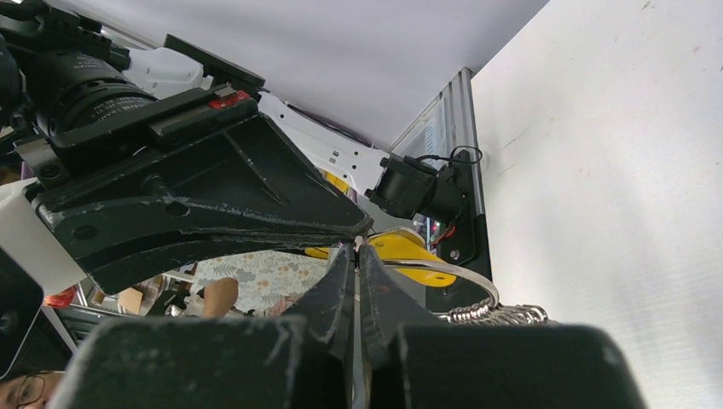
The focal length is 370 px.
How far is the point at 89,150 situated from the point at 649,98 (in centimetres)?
44.8

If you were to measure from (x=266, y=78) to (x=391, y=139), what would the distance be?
0.318 meters

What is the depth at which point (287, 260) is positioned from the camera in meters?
2.602

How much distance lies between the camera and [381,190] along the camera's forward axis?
1.692ft

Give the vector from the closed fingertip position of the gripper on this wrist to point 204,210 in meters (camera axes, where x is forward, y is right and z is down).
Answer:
(0.023, -0.073, -0.017)

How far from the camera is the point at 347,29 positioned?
666mm

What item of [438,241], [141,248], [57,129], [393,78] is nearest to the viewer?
[141,248]

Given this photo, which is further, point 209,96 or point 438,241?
point 438,241

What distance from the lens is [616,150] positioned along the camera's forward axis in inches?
14.31

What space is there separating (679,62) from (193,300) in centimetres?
113.0

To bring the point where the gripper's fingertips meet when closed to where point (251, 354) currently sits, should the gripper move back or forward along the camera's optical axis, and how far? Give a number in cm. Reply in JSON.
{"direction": "back", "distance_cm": 11.8}

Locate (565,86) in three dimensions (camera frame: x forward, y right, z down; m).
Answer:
(0.456, 0.254, -0.152)

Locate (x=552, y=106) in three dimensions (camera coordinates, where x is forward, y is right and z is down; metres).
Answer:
(0.466, 0.242, -0.130)

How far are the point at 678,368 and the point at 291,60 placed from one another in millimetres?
730

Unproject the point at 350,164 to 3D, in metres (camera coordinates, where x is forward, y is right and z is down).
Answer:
(0.515, -0.016, -0.061)

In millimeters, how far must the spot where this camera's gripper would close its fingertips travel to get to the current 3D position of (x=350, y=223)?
36

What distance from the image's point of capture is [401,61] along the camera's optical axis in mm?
711

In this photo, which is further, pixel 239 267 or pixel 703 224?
pixel 239 267

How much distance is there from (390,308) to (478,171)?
0.511 m

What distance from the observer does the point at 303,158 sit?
0.201 m

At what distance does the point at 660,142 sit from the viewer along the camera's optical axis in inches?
12.91

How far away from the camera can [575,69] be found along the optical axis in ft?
1.481

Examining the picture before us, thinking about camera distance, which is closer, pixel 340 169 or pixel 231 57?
pixel 340 169

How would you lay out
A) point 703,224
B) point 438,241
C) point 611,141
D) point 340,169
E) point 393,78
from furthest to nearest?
point 393,78 → point 438,241 → point 340,169 → point 611,141 → point 703,224

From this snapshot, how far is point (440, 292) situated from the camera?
53.2 centimetres

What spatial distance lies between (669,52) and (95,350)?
479 mm

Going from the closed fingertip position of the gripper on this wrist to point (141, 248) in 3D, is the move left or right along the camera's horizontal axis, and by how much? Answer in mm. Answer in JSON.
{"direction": "left", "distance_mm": 98}
